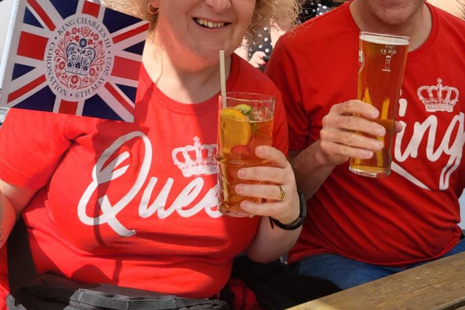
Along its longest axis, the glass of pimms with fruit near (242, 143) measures 5.6 inches.
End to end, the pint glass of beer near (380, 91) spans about 7.2 inches.
